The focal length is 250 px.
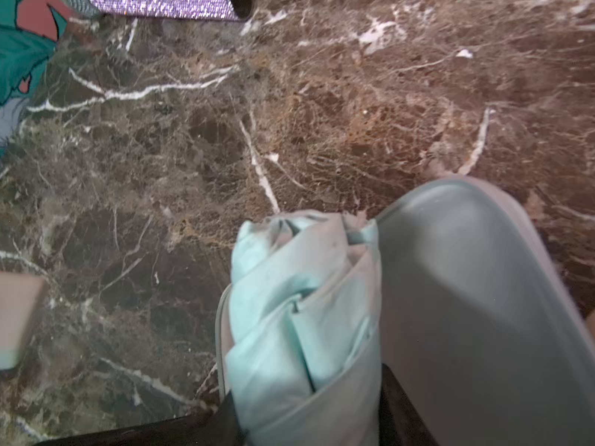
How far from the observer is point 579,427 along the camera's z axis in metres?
0.101

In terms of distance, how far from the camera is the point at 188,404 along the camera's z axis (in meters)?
0.168

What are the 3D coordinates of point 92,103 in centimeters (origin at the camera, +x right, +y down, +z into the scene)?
(-21.6, -11.8, 28.4)

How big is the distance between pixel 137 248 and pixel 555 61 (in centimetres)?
31.3

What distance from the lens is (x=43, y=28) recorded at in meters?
0.365

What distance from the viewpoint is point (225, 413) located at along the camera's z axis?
2.94 inches

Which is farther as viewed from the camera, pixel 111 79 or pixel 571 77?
pixel 111 79

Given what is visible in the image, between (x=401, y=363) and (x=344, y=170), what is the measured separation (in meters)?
0.114

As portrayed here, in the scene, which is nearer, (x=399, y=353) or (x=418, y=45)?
(x=399, y=353)

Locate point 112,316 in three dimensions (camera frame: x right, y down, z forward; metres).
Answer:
(-0.146, 0.069, 0.208)

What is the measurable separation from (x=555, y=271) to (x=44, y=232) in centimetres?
40.2

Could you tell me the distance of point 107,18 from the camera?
0.314 m

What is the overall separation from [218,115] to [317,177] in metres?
0.108

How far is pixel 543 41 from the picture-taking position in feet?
0.476

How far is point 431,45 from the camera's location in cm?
16.9

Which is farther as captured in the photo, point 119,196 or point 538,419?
point 119,196

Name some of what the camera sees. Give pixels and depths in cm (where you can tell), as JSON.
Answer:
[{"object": "open mint green sleeve", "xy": [463, 289], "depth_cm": 12.9}, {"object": "mint green umbrella", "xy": [300, 309]}]

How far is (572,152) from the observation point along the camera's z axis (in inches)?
4.99
